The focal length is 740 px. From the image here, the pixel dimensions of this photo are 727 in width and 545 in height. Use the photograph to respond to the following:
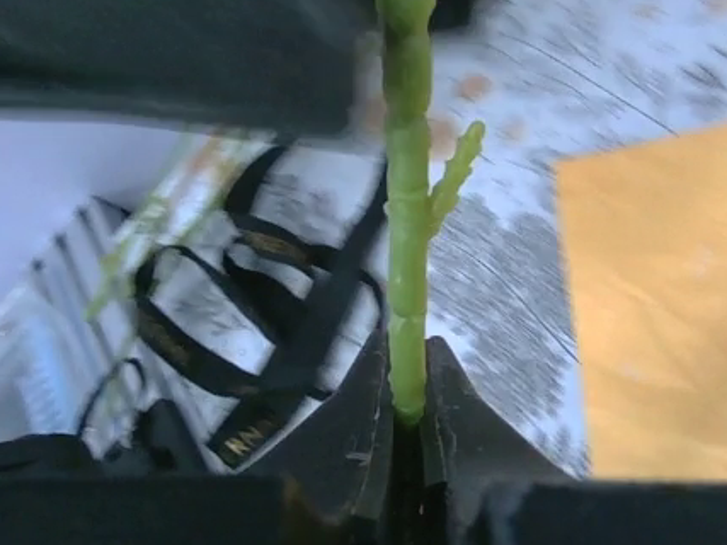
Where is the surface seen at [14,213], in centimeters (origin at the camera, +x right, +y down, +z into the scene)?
(-27.4, -4.7, 59.7)

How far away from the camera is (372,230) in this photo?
0.45m

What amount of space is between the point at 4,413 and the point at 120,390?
13.3cm

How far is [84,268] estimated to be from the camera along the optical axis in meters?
0.59

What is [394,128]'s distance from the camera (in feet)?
0.27

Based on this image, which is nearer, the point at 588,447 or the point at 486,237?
the point at 588,447

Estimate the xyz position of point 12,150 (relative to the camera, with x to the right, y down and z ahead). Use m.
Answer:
(-0.259, -0.090, 0.560)

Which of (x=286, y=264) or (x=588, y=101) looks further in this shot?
(x=286, y=264)

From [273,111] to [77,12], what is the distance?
0.067 feet

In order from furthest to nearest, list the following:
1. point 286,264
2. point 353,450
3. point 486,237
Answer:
point 286,264, point 486,237, point 353,450

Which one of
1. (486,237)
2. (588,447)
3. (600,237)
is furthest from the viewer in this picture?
(486,237)

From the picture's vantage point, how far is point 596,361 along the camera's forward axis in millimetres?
359

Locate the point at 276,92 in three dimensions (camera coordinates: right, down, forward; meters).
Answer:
(-0.008, -0.017, 0.069)

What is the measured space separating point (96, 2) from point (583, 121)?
0.37m

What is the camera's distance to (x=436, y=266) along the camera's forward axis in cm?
42.5

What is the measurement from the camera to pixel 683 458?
1.064 feet

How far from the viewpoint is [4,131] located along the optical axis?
0.55 metres

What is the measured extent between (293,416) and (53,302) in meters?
0.27

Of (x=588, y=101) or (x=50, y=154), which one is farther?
(x=50, y=154)

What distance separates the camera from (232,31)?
0.07m

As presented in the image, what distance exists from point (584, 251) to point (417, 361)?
0.30 m

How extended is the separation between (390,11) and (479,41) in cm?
40.9

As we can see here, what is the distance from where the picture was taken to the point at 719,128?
361 mm
